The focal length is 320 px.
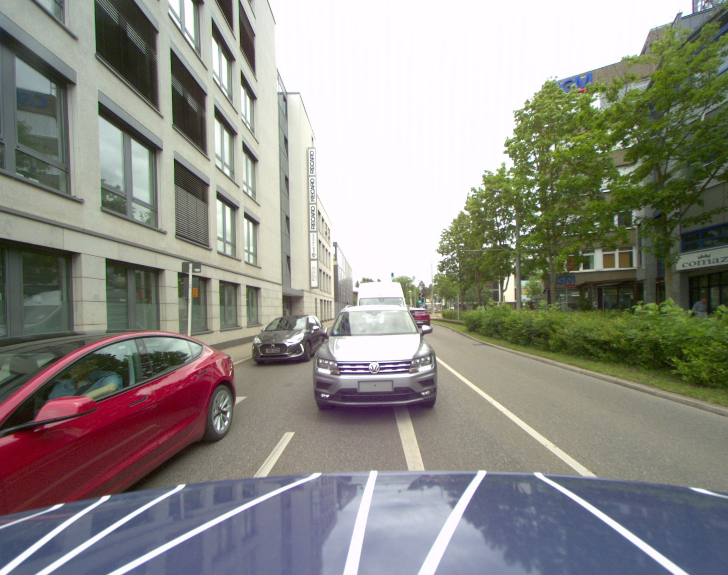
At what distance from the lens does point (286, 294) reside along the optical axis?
77.1ft

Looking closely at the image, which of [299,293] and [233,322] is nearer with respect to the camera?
[233,322]

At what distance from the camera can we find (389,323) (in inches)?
252

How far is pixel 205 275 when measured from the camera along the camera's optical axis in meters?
11.9

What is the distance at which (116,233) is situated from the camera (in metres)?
8.01

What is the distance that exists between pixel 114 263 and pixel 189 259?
318 cm

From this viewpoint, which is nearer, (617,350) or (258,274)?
(617,350)

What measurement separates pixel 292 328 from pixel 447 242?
3480 centimetres

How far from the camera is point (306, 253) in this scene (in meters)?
29.5

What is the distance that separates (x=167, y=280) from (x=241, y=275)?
5.42m

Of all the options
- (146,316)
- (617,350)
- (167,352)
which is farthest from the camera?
(146,316)

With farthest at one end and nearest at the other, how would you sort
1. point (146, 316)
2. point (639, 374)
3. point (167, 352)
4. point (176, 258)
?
point (176, 258) > point (146, 316) > point (639, 374) > point (167, 352)

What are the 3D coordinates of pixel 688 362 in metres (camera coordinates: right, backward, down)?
(5.72, -5.37, 1.32)

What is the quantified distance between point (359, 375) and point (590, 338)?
22.9 feet

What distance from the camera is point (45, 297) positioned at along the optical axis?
18796mm

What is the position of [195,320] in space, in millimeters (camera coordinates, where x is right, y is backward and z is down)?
(-5892, -11403, 1196)

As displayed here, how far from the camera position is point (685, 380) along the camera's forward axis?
5.27 metres

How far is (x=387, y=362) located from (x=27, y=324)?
667cm

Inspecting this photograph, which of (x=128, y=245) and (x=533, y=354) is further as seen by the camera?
(x=533, y=354)

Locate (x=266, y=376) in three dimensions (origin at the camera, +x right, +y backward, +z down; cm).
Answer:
(-259, -846, 239)

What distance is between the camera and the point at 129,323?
8423mm

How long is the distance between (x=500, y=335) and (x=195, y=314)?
480 inches

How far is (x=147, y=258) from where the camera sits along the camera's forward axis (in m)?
8.97
